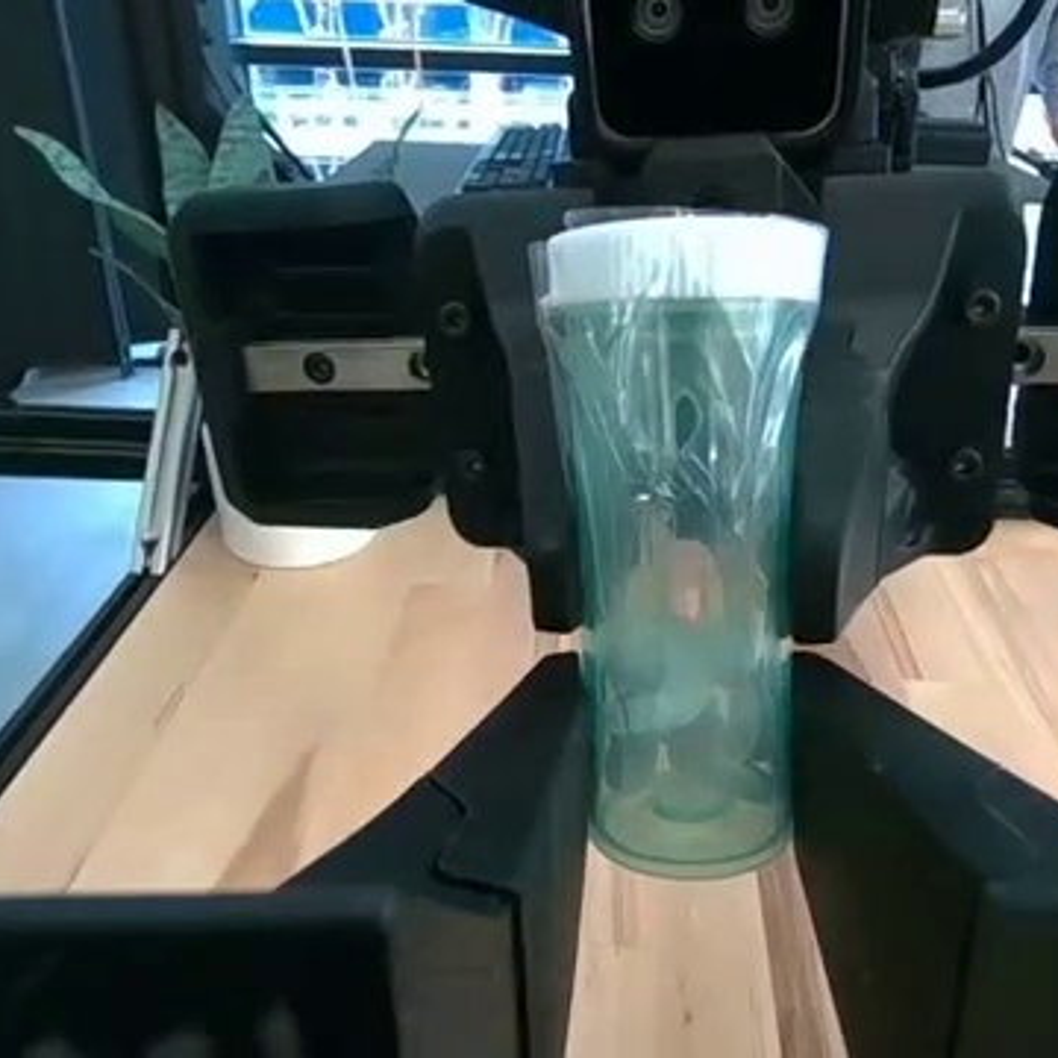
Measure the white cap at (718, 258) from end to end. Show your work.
Real size ≈ 2.7 cm
Edge pixels: (547, 261), (823, 257)
Apparent size = √((823 - 547)² + (261 - 257)²) = 276 px
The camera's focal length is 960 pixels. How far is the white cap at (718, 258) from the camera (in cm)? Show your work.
Depth = focal length · real size / apparent size = 960 · 2.7 / 276 = 9.4 cm
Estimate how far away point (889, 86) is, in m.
0.17
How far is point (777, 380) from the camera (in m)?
0.09
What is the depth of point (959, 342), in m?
0.14
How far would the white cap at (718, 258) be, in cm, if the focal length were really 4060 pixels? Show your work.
Depth = focal length · real size / apparent size = 4060 · 2.7 / 276 = 39.7 cm
